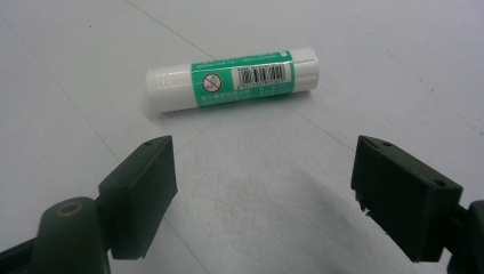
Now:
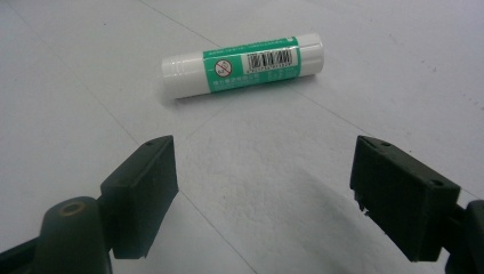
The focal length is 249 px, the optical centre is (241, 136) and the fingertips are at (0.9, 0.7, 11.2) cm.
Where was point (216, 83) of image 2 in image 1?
[204, 98]
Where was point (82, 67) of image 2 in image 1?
[64, 74]
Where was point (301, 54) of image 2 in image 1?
[295, 69]
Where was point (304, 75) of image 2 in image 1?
[297, 91]
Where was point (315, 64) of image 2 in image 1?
[309, 81]
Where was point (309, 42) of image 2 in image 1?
[304, 58]
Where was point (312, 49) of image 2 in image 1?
[306, 65]
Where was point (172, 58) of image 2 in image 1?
[158, 70]
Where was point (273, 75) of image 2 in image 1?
[265, 91]
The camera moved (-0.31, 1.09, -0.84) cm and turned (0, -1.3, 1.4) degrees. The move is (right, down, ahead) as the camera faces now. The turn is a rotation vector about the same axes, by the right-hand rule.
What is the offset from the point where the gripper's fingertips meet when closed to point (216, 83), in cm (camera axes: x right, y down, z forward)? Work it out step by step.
Match in image 1: (204, 98)
Lens distortion: small
With the camera's turn undone = (204, 98) rotated by (0, 1.3, -1.4) degrees = (209, 99)
Parallax in y = 99 − 83 = 16 px
Pixels from centre = 99 − 136 = -37 px
Depth = (focal length × move down − pixels from centre × move ahead) / parallax = (249 × 1.09 − (-37) × (-0.84)) / 16 = (271.41 − 31.08) / 16 = 240.33 / 16 = 15.0 cm
Right of the camera = (x − centre x) × depth / focal length = (216 − 241) × 15.0 / 249 = -1.5 cm
Down from the camera = (y − centre y) × depth / focal length = (83 − 136) × 15.0 / 249 = -3.2 cm
Offset = (right, down, depth) − fingertips = (-1.5, -3.2, 15.0) − (0.9, 0.7, 11.2) = (-2.4, -3.9, 3.8) cm
Is that point where the fingertips would close? no
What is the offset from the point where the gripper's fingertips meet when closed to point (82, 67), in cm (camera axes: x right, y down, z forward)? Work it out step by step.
Match in image 1: (64, 74)
Lens distortion: small
With the camera's turn undone = (64, 74) rotated by (0, 1.3, -1.4) degrees = (71, 79)
Parallax in y = 79 − 67 = 12 px
Pixels from centre = 79 − 136 = -57 px
Depth = (focal length × move down − pixels from centre × move ahead) / parallax = (249 × 1.09 − (-57) × (-0.84)) / 12 = (271.41 − 47.88) / 12 = 223.53 / 12 = 18.6 cm
Right of the camera = (x − centre x) × depth / focal length = (82 − 241) × 18.6 / 249 = -11.9 cm
Down from the camera = (y − centre y) × depth / focal length = (67 − 136) × 18.6 / 249 = -5.2 cm
Offset = (right, down, depth) − fingertips = (-11.9, -5.2, 18.6) − (0.9, 0.7, 11.2) = (-12.8, -5.9, 7.4) cm
Is that point where the fingertips would close? no
